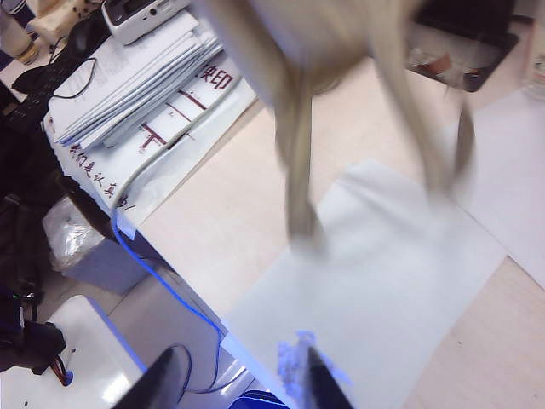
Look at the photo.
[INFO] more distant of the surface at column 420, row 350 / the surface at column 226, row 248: the surface at column 226, row 248
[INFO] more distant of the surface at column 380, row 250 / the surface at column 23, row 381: the surface at column 23, row 381
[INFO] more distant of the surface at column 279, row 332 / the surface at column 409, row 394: the surface at column 279, row 332
